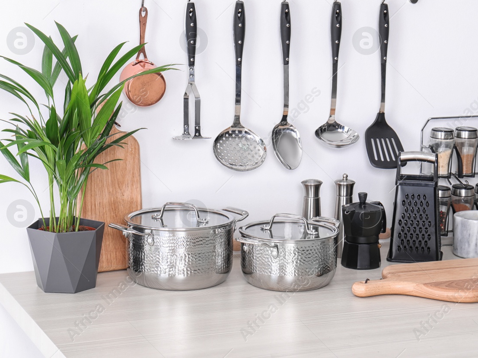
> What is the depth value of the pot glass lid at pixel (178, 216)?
The depth is 186.5 centimeters.
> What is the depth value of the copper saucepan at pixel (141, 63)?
The depth is 186.9 centimeters.
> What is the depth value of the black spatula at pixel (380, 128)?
The depth is 208.3 centimeters.
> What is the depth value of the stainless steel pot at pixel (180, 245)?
The depth is 175.6 centimeters.
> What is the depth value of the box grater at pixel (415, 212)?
The depth is 195.4 centimeters.
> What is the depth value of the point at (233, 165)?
The depth is 198.0 centimeters.
